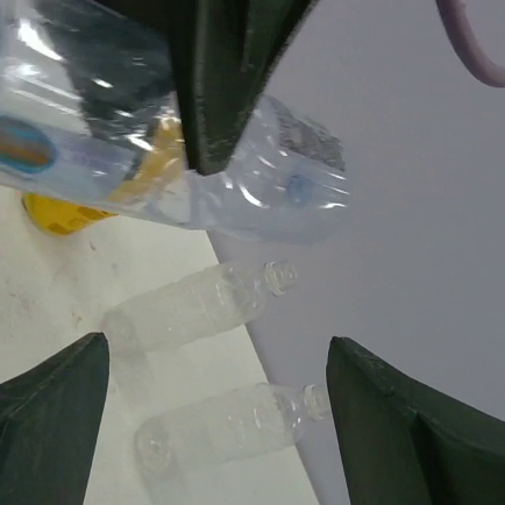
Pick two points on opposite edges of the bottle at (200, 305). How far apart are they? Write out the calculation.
Physical size ≈ 5.9 cm
Edge pixels: (189, 276), (211, 334)
Size in pixels = √((211 - 189)² + (334 - 276)²) = 62 px
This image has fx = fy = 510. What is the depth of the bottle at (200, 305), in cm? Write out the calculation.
Distance = focal length × physical size / size in pixels = 510 × 5.9 / 62 = 48.5 cm
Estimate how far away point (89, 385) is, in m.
0.127
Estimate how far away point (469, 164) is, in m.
0.652
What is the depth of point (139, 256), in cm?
63.7
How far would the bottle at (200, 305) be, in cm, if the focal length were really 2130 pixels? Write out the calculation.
Distance = focal length × physical size / size in pixels = 2130 × 5.9 / 62 = 202.7 cm
